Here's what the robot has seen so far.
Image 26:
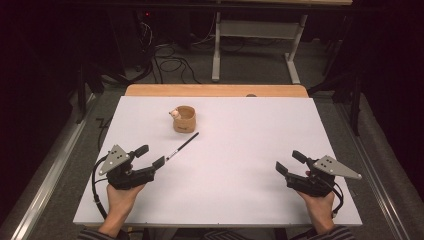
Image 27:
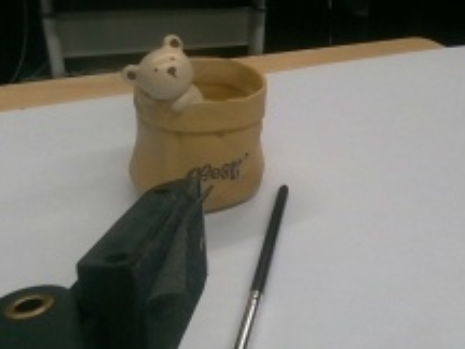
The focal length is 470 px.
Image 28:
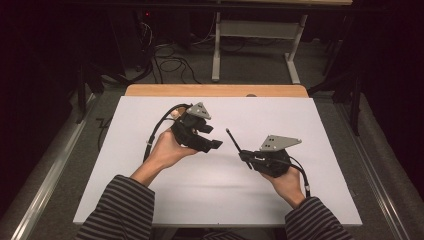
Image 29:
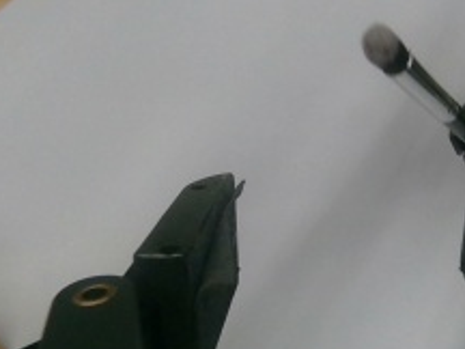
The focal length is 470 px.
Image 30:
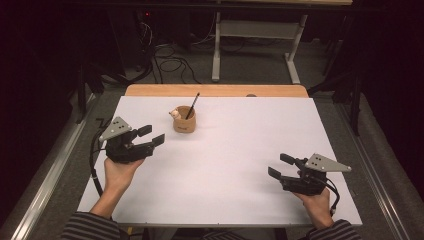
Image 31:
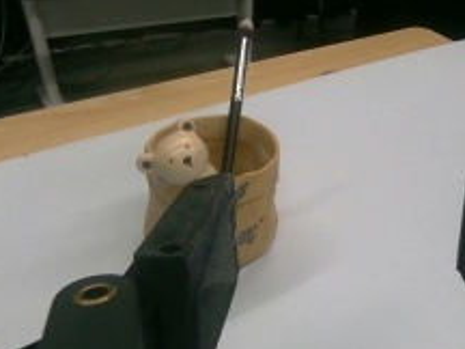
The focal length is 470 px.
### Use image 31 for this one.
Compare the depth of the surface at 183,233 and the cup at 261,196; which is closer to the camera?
surface at 183,233

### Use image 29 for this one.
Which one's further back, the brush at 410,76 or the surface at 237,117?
surface at 237,117

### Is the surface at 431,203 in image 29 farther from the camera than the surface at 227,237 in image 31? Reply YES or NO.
YES.

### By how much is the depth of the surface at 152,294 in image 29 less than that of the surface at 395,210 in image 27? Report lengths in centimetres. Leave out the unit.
23.9

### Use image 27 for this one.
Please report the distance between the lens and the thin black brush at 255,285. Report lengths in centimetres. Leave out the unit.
24.6

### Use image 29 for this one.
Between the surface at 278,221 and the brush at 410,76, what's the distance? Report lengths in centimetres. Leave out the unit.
17.6

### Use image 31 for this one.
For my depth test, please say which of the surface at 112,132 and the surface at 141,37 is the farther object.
surface at 141,37

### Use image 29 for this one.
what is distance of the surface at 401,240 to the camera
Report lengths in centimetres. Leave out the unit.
25.9

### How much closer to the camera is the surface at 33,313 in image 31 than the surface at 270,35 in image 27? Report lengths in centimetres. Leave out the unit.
207.6

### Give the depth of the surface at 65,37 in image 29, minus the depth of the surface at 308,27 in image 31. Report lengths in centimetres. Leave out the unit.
-210.2

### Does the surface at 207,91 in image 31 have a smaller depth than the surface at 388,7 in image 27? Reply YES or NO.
YES.

